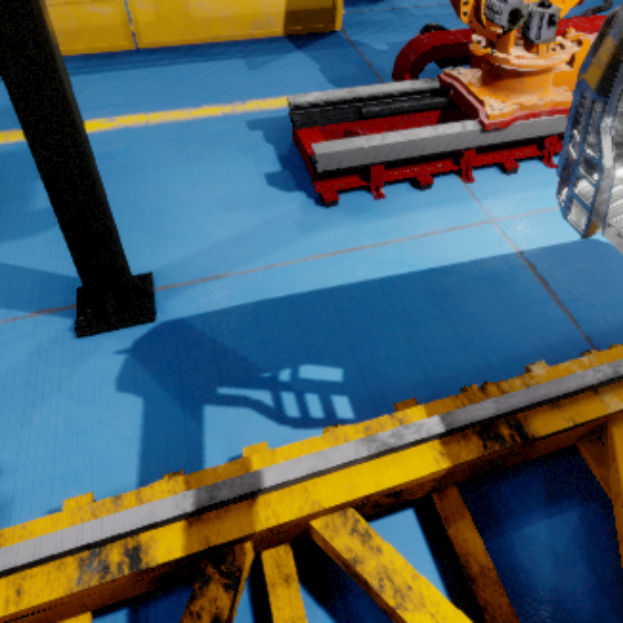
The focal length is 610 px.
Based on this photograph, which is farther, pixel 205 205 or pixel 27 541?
pixel 205 205

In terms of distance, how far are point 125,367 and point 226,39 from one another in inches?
161

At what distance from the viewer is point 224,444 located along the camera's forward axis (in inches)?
108

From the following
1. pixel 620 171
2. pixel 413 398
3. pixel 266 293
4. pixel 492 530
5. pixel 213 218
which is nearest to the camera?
pixel 620 171

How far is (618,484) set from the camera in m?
2.24

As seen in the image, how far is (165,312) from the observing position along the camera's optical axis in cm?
331

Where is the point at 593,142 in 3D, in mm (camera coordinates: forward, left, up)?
(1939, -979, 588)

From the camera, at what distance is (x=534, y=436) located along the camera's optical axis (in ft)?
7.75

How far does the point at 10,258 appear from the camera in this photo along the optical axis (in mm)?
3699

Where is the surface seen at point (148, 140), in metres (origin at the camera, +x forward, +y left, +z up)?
(4.58, 1.16, 1.28)

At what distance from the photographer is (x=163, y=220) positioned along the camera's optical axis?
3.87m

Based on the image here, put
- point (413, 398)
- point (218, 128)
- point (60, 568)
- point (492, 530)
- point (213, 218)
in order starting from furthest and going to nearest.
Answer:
point (218, 128)
point (213, 218)
point (413, 398)
point (492, 530)
point (60, 568)

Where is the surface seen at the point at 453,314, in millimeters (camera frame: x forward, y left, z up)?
(3147, -757, -2)

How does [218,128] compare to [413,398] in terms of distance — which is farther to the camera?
[218,128]

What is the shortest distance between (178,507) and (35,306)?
1635 millimetres

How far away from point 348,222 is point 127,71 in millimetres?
2966

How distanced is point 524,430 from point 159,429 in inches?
60.0

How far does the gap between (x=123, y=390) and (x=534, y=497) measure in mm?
1833

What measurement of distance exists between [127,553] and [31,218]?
245cm

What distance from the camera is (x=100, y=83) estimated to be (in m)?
5.31

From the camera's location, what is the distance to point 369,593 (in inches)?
85.4

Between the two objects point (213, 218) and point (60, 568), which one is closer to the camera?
point (60, 568)

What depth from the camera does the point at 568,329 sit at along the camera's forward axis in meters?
3.01
